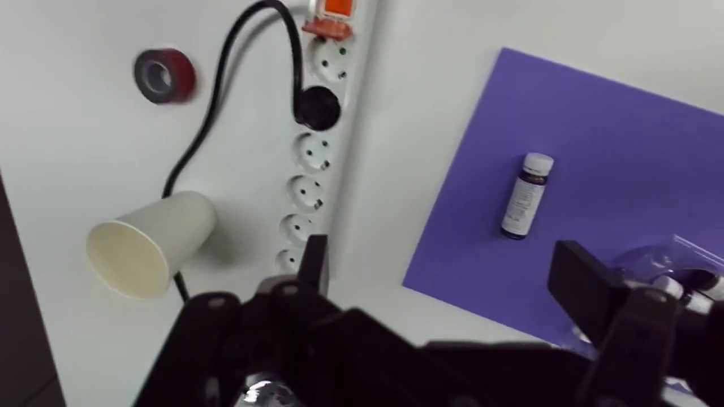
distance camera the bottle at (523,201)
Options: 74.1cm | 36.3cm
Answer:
36.3cm
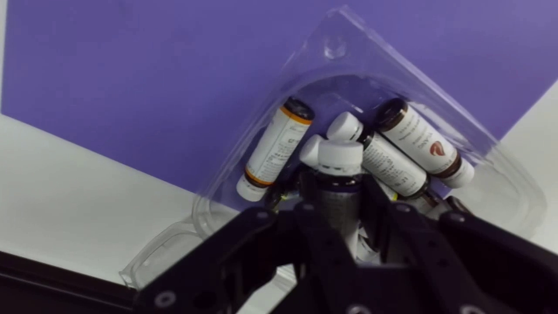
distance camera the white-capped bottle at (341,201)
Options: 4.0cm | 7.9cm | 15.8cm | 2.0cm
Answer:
15.8cm
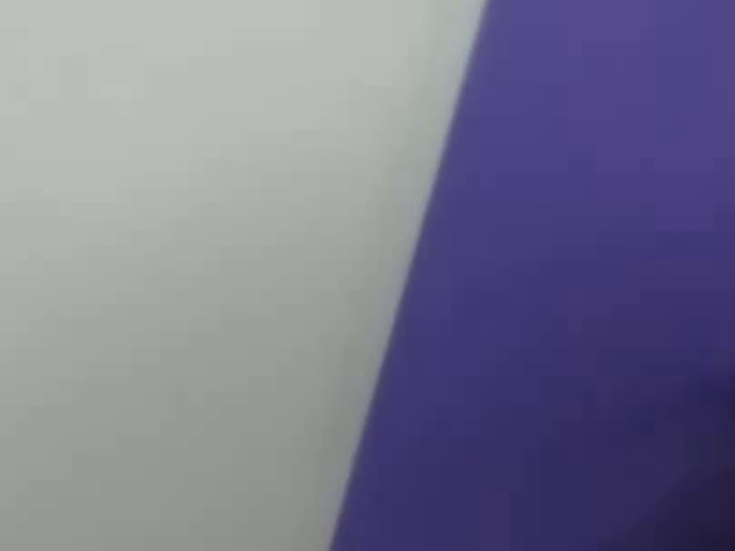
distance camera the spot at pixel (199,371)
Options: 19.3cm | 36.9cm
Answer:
19.3cm
